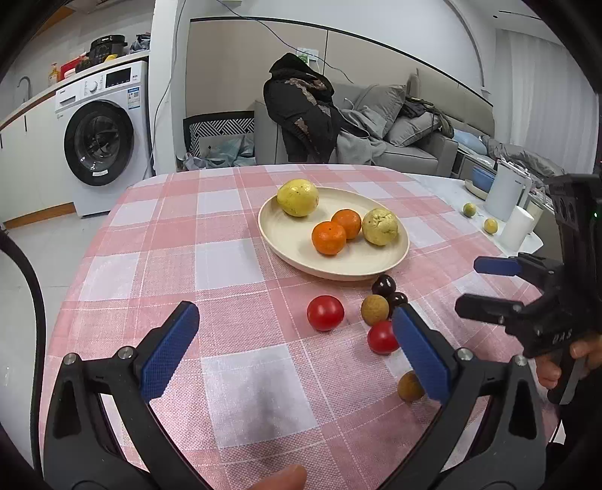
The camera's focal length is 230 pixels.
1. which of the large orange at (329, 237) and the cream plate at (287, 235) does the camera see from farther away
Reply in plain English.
The cream plate.
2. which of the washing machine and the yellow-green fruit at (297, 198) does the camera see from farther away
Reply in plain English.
The washing machine.
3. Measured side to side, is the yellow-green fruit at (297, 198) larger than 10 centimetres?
nope
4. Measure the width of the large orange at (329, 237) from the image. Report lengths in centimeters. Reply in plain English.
Close to 3.8 centimetres.
